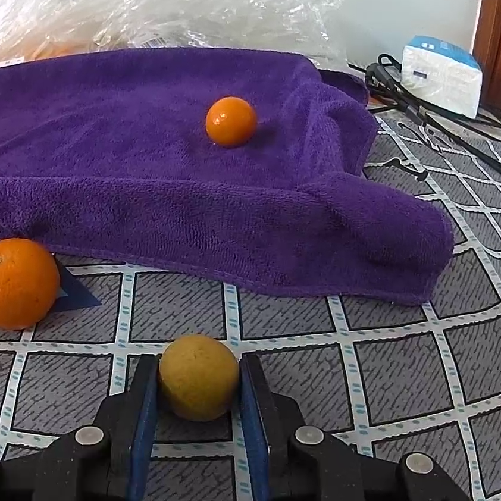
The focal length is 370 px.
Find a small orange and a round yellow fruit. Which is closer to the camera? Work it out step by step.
Small orange: at (14, 277), depth: about 12.7 cm
Round yellow fruit: at (196, 366), depth: about 10.2 cm
Compare the depths: 10.2 < 12.7
Closer to the camera: round yellow fruit
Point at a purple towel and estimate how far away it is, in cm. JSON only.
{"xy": [97, 159], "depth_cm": 21.3}
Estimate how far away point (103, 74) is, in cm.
28.6
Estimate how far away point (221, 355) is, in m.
0.107
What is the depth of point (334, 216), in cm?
12.8
